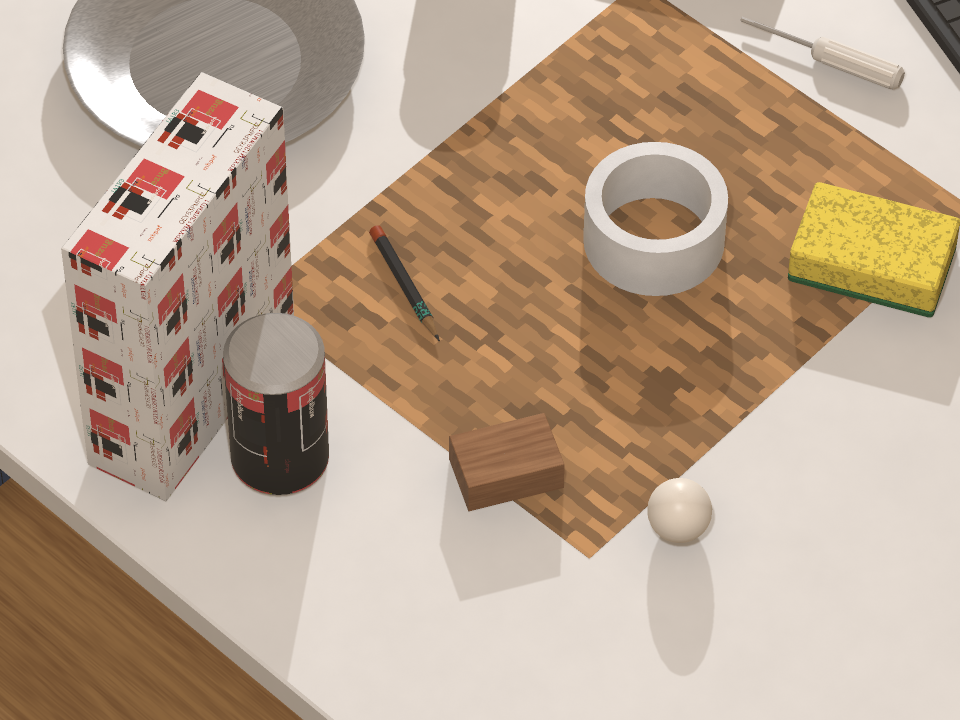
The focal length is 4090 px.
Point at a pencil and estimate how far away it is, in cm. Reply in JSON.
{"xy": [403, 279], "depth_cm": 282.6}
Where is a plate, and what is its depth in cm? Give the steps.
Position in the image: (219, 40)
Endpoints: (66, 73), (358, 73)
Span in the image = 358 - 66 = 292 px
True span ≈ 20.9 cm
Distance from the camera = focal length × true span / span in the image = 4090 × 20.9 / 292 = 292.7 cm
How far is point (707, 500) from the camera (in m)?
2.685
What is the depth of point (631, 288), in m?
2.828
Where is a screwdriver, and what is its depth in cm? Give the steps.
Position in the image: (846, 58)
Endpoints: (741, 18), (902, 80)
Span in the image = √((902 - 741)² + (80 - 18)²) = 173 px
True span ≈ 12.9 cm
Distance from the camera = focal length × true span / span in the image = 4090 × 12.9 / 173 = 305.0 cm
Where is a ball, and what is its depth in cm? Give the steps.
Position in the image: (679, 510)
Endpoints: (647, 510), (711, 510)
Span in the image = 711 - 647 = 64 px
True span ≈ 4.2 cm
Distance from the camera = focal length × true span / span in the image = 4090 × 4.2 / 64 = 268.4 cm
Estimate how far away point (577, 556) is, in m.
2.699
